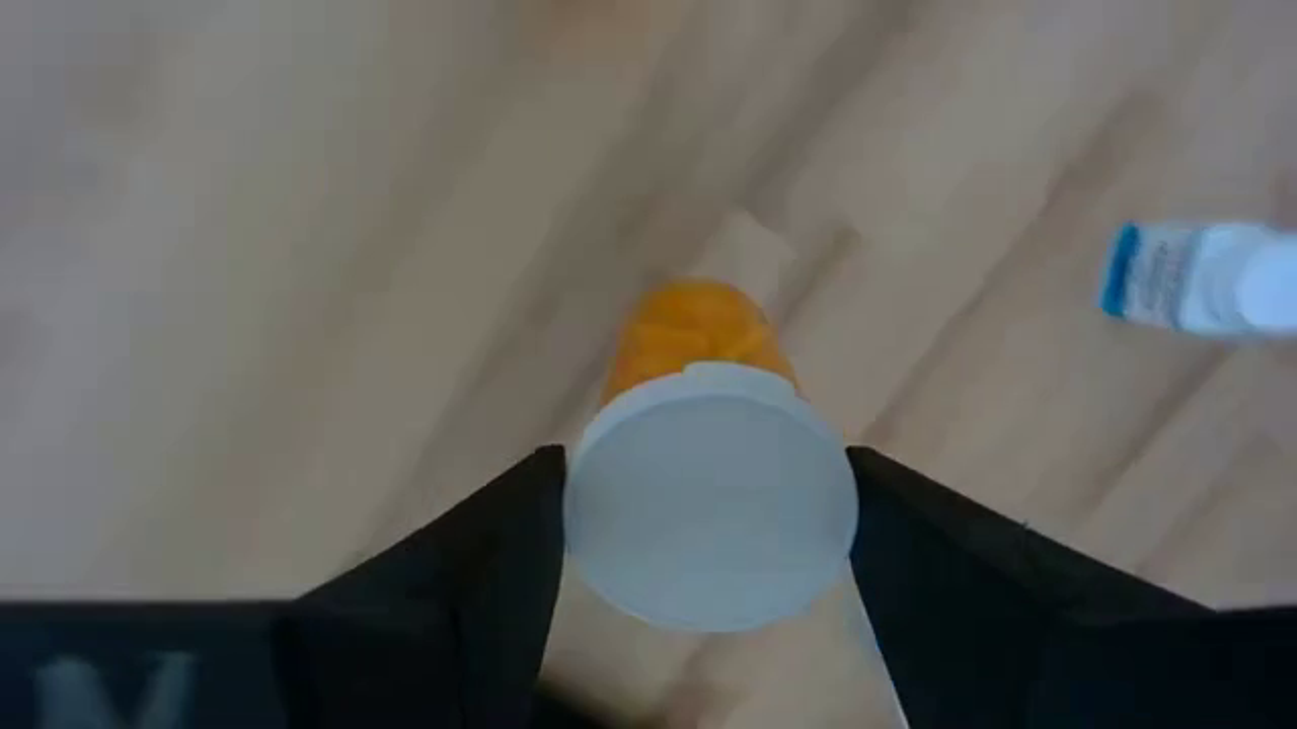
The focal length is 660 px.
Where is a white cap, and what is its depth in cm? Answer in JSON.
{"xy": [710, 497], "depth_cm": 9.5}
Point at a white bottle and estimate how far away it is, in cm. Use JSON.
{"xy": [1200, 280], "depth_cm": 28.5}
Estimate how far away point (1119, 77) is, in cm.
32.6
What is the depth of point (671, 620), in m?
0.101
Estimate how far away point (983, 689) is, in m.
0.069
